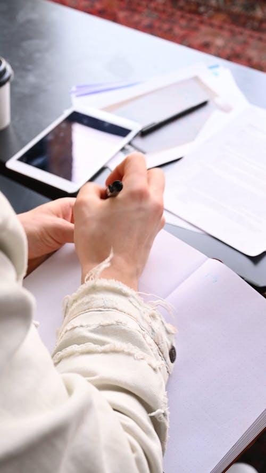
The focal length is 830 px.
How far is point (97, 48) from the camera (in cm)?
130.2
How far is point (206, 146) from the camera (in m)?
1.137
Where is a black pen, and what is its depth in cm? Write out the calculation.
Location: (170, 119)
Endpoints: (139, 133), (207, 101)
Span in pixels = sqrt((207 - 139)^2 + (133 - 101)^2) = 75 px
True span ≈ 10.7 cm
Depth = focal length * true span / span in pixels = 830 * 10.7 / 75 = 118.4 cm
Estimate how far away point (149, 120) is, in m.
1.177
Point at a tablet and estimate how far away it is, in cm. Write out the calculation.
Location: (74, 148)
Endpoints: (17, 172), (134, 122)
Span in pixels = sqrt((134 - 17)^2 + (172 - 122)^2) = 127 px
True span ≈ 17.4 cm
Depth = focal length * true span / span in pixels = 830 * 17.4 / 127 = 113.7 cm
